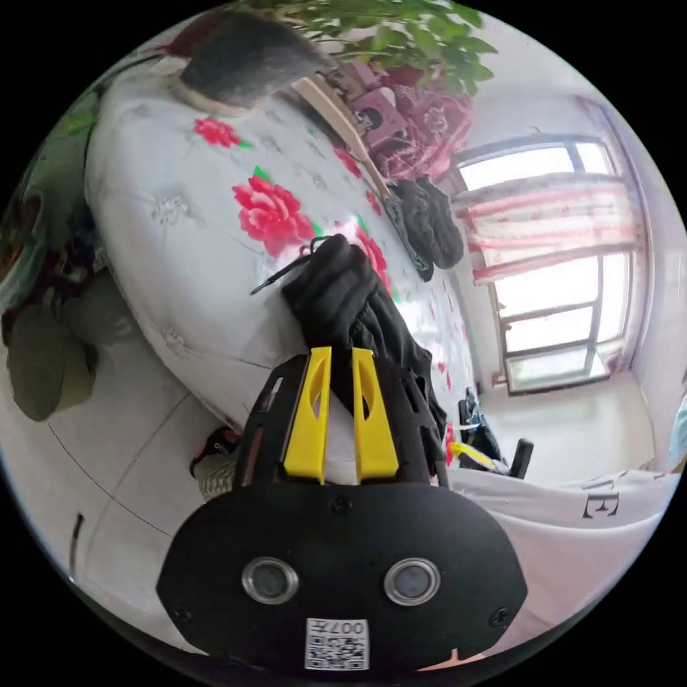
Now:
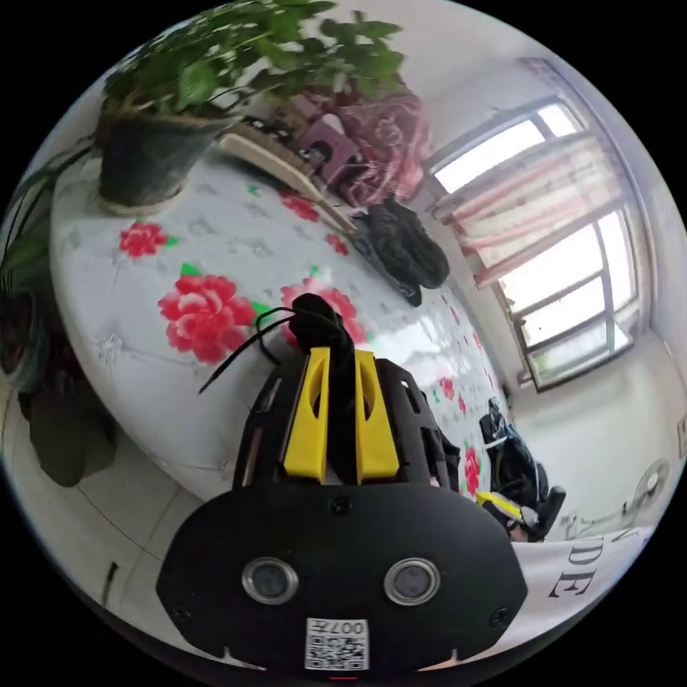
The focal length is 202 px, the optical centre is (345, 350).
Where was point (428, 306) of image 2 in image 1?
[432, 286]
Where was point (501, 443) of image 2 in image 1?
[473, 428]
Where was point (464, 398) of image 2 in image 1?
[451, 377]
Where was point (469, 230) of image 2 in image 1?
[479, 228]
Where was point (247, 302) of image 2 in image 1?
[309, 221]
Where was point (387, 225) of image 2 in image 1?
[421, 199]
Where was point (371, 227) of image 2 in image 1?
[404, 197]
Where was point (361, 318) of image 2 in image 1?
[389, 273]
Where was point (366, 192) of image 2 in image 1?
[400, 166]
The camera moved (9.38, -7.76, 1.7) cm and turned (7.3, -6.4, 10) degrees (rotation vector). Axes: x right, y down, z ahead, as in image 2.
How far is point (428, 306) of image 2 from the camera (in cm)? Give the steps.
In image 1: (432, 286)
Lens distortion: too large to triangulate
Depth by eye ≈ 90.1 cm
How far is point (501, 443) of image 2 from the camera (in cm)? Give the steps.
In image 1: (473, 428)
Lens distortion: too large to triangulate
Depth by eye ≈ 86.0 cm
